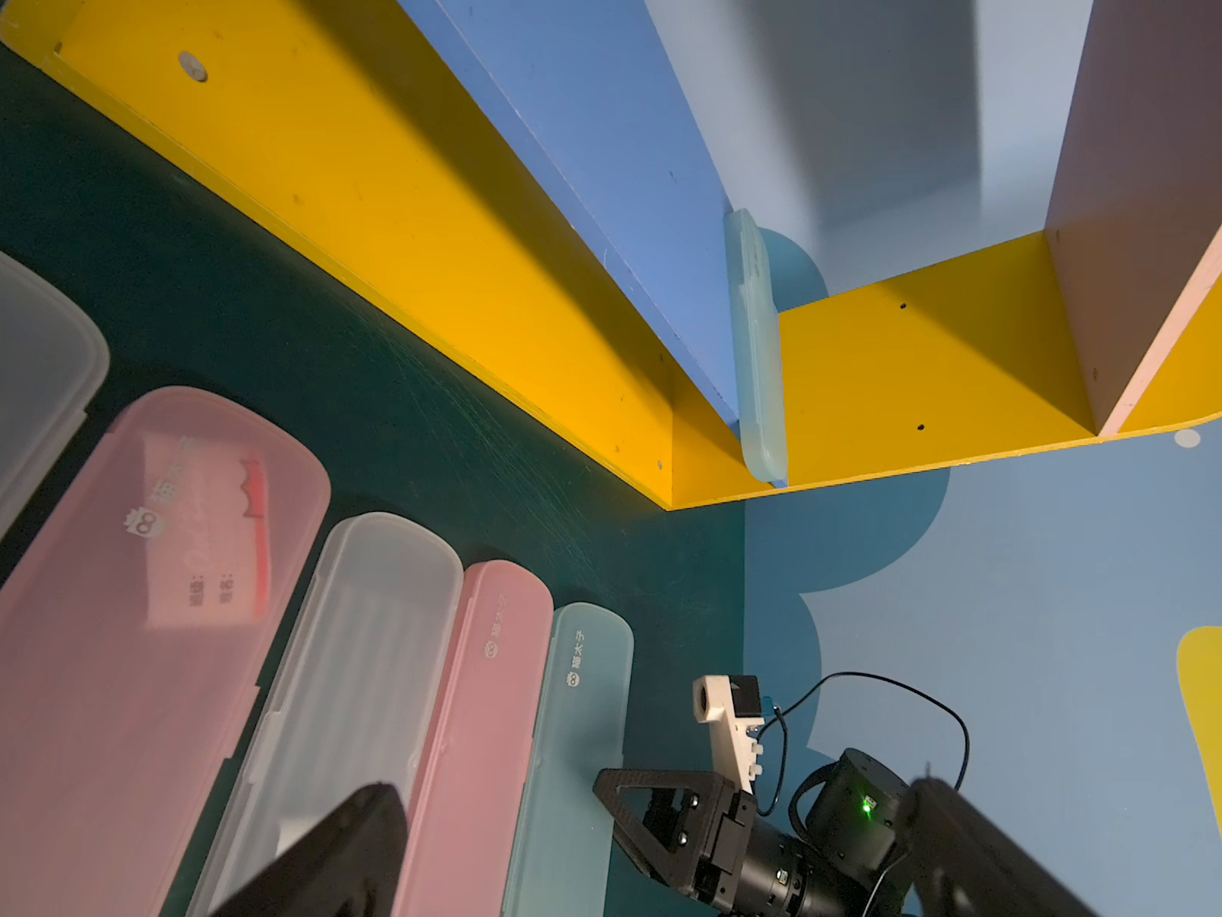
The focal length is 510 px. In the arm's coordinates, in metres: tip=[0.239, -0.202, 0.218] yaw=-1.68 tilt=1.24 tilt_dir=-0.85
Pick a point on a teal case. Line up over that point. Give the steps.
Teal case: pixel (564, 829)
Going straight down, the gripper lands at: (164, 738)
Error right in the image ≈ 0.232 m
Error up in the image ≈ -0.075 m
Image right, in the arm's axes = (cos(yaw), sin(yaw)) = (cos(-1.68), sin(-1.68)) = (-0.109, -0.994)
Image up, in the arm's axes = (-sin(yaw), cos(yaw)) = (0.994, -0.109)
Move = error right × image right + error up × image up = 0.232 × (-0.109, -0.994) + (-0.075) × (0.994, -0.109) = (-0.100, -0.222) m
Target = tip + move = (0.239, -0.202) + (-0.100, -0.222) = (0.139, -0.424) m
Length of the move = √((-0.100)² + (-0.222)²) = 0.243 m
Lined up before moving (within 0.02 m)? 0.243 ≥ 0.02, so no
